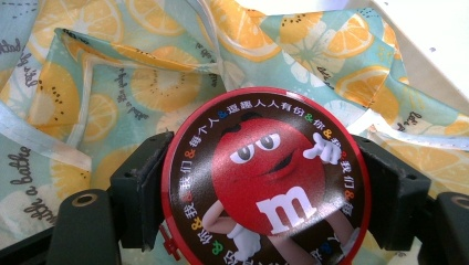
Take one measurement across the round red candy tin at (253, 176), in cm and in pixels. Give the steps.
Physical size ≈ 5.7 cm
Opposite edges: (163, 176), (367, 176)
Size in pixels = 367 − 163 = 204 px
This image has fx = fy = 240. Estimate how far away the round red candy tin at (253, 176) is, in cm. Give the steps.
Distance = focal length × physical size ÷ size in pixels = 240 × 5.7 ÷ 204 = 6.7 cm
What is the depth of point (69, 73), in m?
0.13
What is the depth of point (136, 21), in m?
0.15
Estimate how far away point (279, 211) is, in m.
0.06
